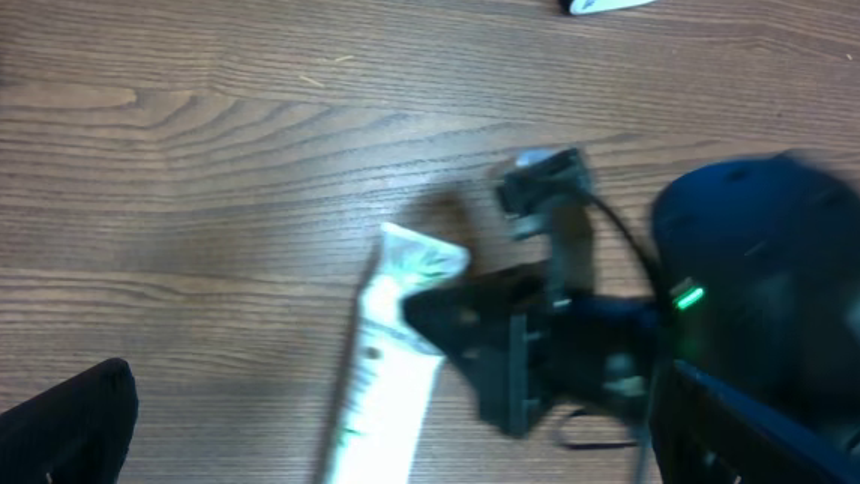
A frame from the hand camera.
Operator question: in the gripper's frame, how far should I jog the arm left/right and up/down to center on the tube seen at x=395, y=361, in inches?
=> 0.2 in right, 6.1 in down
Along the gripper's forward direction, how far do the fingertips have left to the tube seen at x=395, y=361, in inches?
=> about 6.9 in
